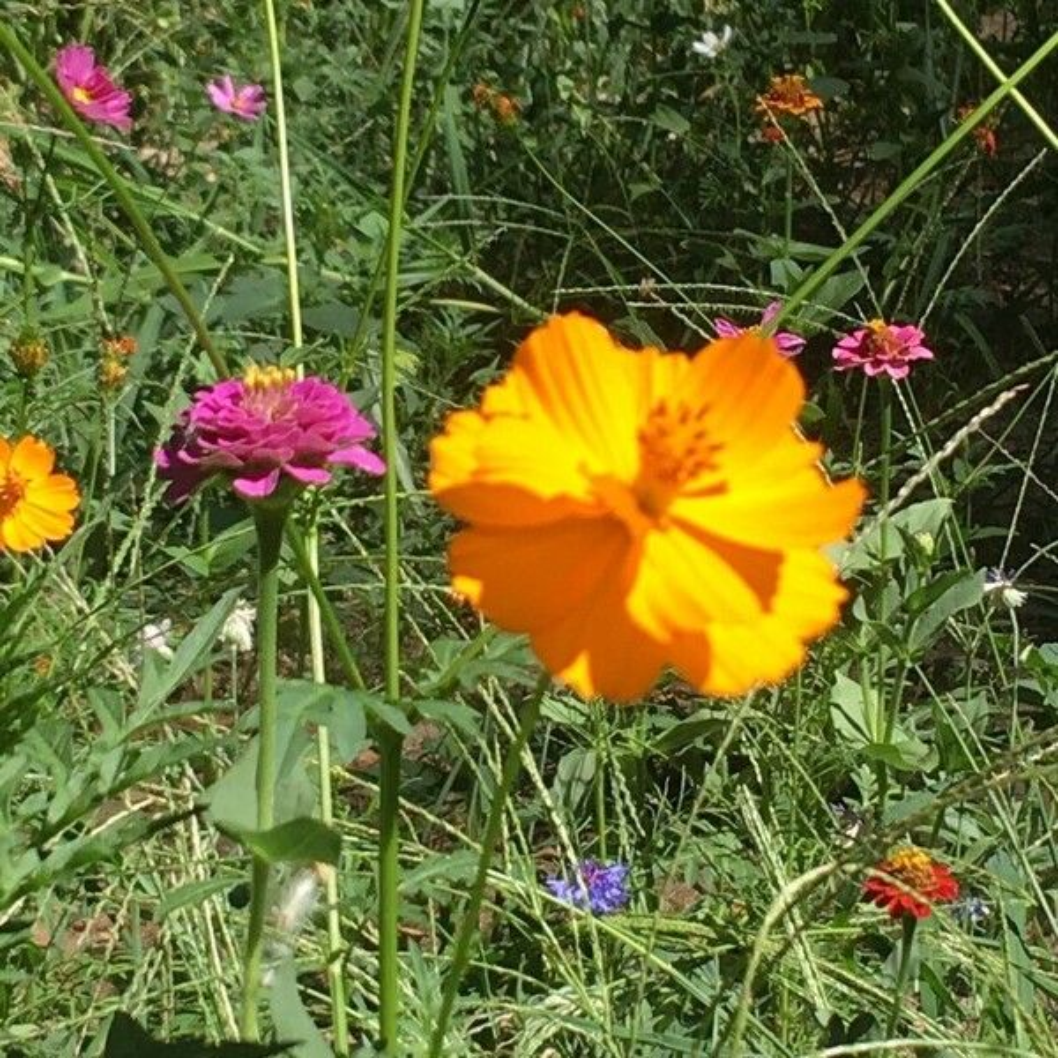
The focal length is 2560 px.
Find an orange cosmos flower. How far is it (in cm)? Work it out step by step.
Position in the image: (646, 512)
Opposite edges: (445, 431), (843, 593)
Apparent size = sqrt((843 - 445)^2 + (593 - 431)^2) = 430 px
Physical size ≈ 5.9 cm
Depth = focal length * physical size / apparent size = 2560 * 5.9 / 430 = 35.1 cm
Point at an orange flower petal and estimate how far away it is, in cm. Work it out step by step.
Position in the image: (778, 512)
Opposite edges: (674, 515), (861, 506)
Apparent size = sqrt((861 - 674)^2 + (515 - 506)^2) = 187 px
Physical size ≈ 2.6 cm
Depth = focal length * physical size / apparent size = 2560 * 2.6 / 187 = 35.6 cm
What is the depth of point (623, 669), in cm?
34.1
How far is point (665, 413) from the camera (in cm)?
36.6
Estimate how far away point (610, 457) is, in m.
0.36
